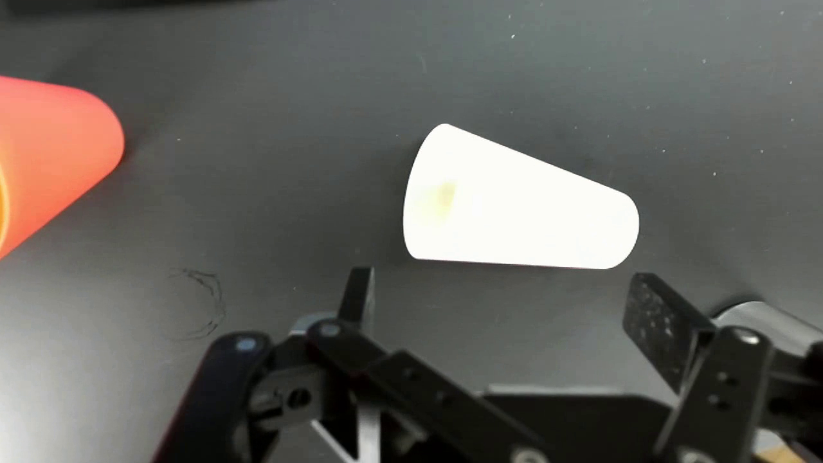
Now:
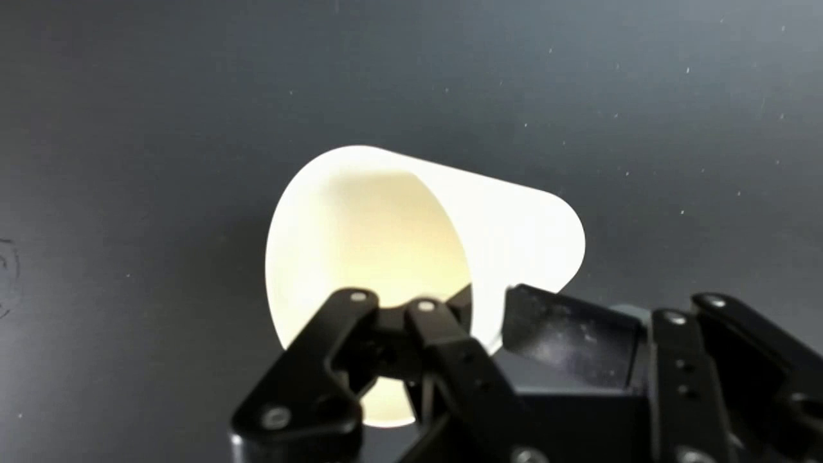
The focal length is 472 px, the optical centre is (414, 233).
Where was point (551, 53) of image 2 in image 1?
[590, 68]
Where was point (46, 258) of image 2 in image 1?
[239, 284]
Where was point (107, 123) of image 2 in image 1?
[272, 180]
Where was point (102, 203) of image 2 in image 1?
[273, 239]
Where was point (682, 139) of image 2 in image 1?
[707, 115]
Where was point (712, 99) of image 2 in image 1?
[728, 78]
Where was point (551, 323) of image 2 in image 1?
moved
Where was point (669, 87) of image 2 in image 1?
[690, 75]
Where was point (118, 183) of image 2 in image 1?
[283, 222]
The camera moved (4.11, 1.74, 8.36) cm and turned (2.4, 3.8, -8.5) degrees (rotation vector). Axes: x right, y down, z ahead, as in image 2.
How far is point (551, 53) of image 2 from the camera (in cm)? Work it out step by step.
In image 1: (590, 68)
Lens distortion: small
With the camera's turn undone = (590, 68) rotated by (-2.4, -3.8, 8.5) degrees = (573, 118)
Parallax in y = 118 − 53 = 65 px
Pixels from centre = 118 − 233 = -115 px
Depth = (focal length × move down − pixels from centre × move ahead) / parallax = (472 × 1.74 − (-115) × 8.36) / 65 = (821.28 − (-961.4)) / 65 = 1782.68 / 65 = 27.4 cm
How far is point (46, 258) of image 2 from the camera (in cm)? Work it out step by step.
In image 1: (239, 284)
Lens distortion: small
With the camera's turn undone = (239, 284) rotated by (-2.4, -3.8, 8.5) degrees = (194, 276)
Parallax in x = 194 − 46 = 148 px
Pixels from centre = 194 − 414 = -220 px
Depth = (focal length × move right − pixels from centre × move ahead) / parallax = (472 × 4.11 − (-220) × 8.36) / 148 = (1939.92 − (-1839.2)) / 148 = 3779.12 / 148 = 25.5 cm
